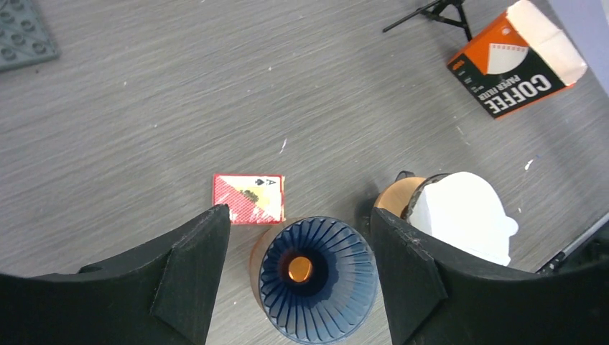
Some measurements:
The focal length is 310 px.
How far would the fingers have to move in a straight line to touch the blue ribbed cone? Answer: Something like 15 cm.
